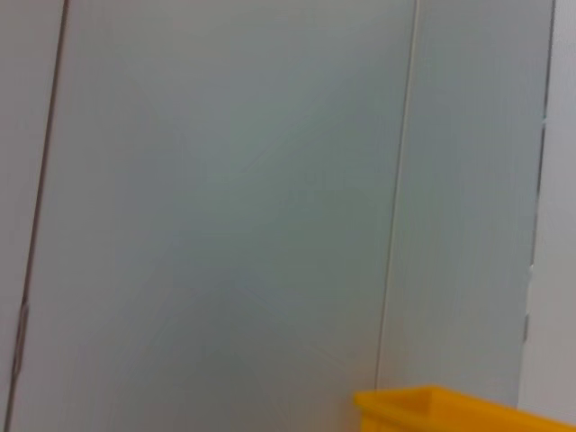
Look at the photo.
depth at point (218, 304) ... 47.7 cm.
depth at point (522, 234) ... 90.1 cm.
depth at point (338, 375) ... 59.0 cm.
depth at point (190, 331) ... 46.0 cm.
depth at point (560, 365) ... 88.8 cm.
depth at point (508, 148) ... 84.4 cm.
